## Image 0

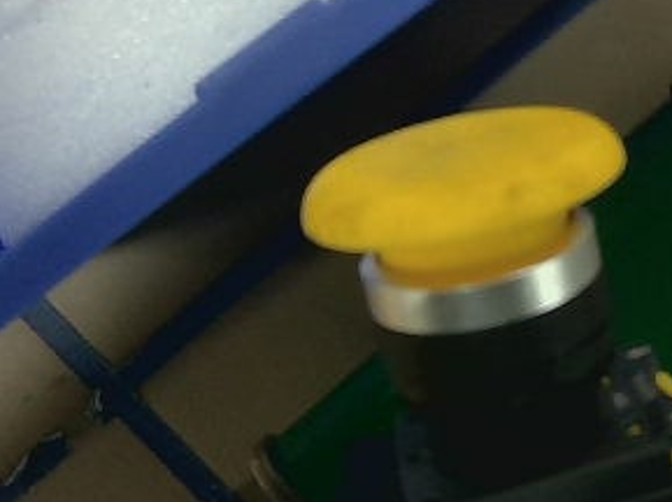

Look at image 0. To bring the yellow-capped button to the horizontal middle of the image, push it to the left.
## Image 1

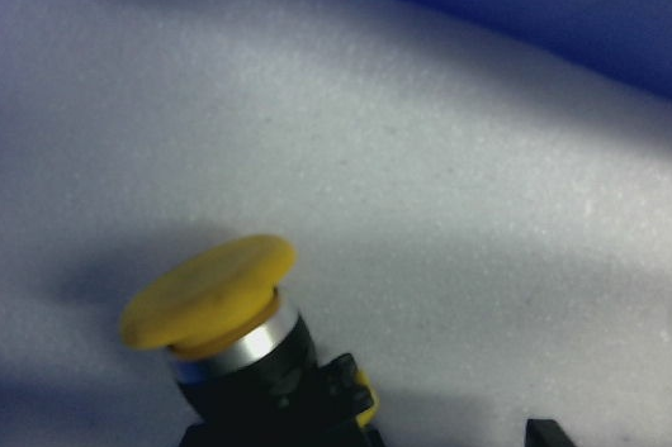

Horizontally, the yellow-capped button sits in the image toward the left.
